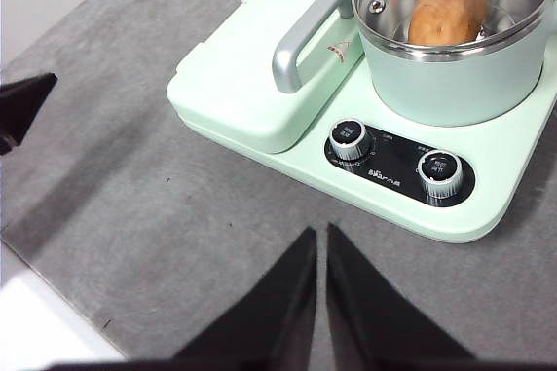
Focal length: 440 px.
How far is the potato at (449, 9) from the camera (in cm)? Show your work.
Physical size ~ 5.8 cm
Edge pixels: (413, 13), (486, 6)
Size in pixels = sqrt((486 - 413)**2 + (13 - 6)**2) = 73 px
Depth = focal length * physical size / size in pixels = 440 * 5.8 / 73 = 35.0 cm
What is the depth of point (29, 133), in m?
0.625
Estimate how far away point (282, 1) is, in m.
0.503
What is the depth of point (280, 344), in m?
0.072
